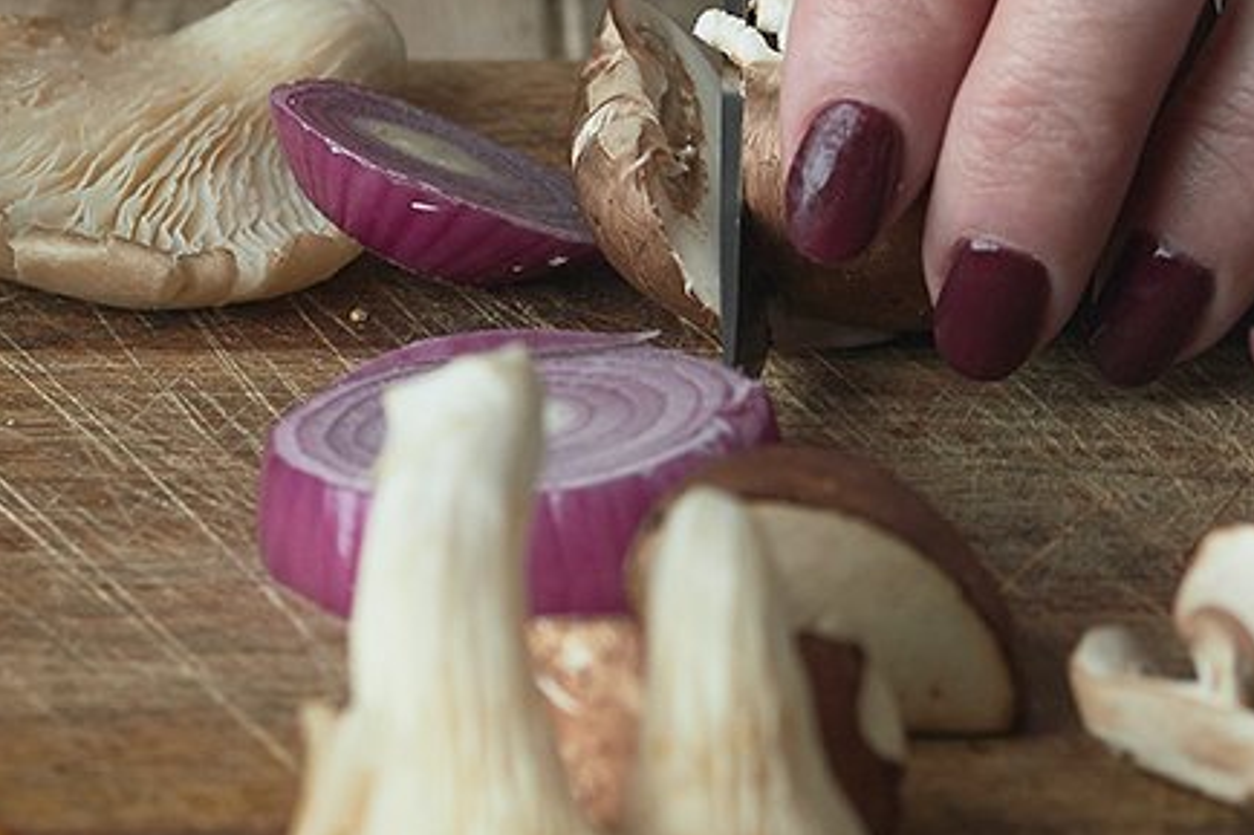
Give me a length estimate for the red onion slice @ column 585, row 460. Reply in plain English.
About 5 cm, I think.
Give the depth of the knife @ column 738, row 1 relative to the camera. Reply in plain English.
Roughly 63 cm from the viewpoint.
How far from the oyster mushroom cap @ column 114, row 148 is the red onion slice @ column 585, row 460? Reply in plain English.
Somewhere around 10 cm.
